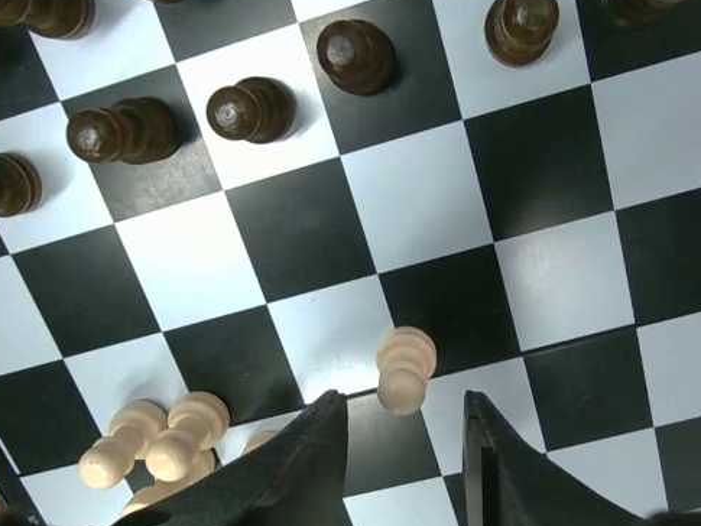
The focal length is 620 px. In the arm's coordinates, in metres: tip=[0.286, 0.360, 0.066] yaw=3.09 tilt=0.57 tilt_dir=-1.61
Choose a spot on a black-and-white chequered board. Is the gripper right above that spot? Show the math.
Black-and-white chequered board: pixel (616, 210)
Going straight down, the gripper lands at: (404, 404)
Error right in the picture: about 0.054 m
Error up in the picture: about 0.044 m
Picture right, in the arm's axes = (cos(yaw), sin(yaw)) = (cos(3.09), sin(3.09)) = (-0.999, 0.052)
Picture up, in the arm's axes = (-sin(yaw), cos(yaw)) = (-0.052, -0.999)
Move = error right * picture right + error up * picture up = 0.054 * (-0.999, 0.052) + 0.044 * (-0.052, -0.999) = (-0.056, -0.041) m
Goal = tip + move = (0.286, 0.360) + (-0.056, -0.041) = (0.230, 0.319) m
Length of the move = sqrt((-0.056)^2 + (-0.041)^2) = 0.069 m
Lined up (within 0.02 m)? 0.069 >= 0.02, so no
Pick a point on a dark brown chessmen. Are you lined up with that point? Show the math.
Dark brown chessmen: pixel (122, 132)
Going straight down, the gripper lands at: (404, 404)
Error right in the picture: about -0.060 m
Error up in the picture: about 0.063 m
Picture right, in the arm's axes = (cos(yaw), sin(yaw)) = (cos(3.09), sin(3.09)) = (-0.999, 0.052)
Picture up, in the arm's axes = (-sin(yaw), cos(yaw)) = (-0.052, -0.999)
Move = error right * picture right + error up * picture up = -0.060 * (-0.999, 0.052) + 0.063 * (-0.052, -0.999) = (0.057, -0.066) m
Goal = tip + move = (0.286, 0.360) + (0.057, -0.066) = (0.343, 0.294) m
Length of the move = sqrt(0.057^2 + (-0.066)^2) = 0.087 m
Lined up (within 0.02 m)? 0.087 >= 0.02, so no
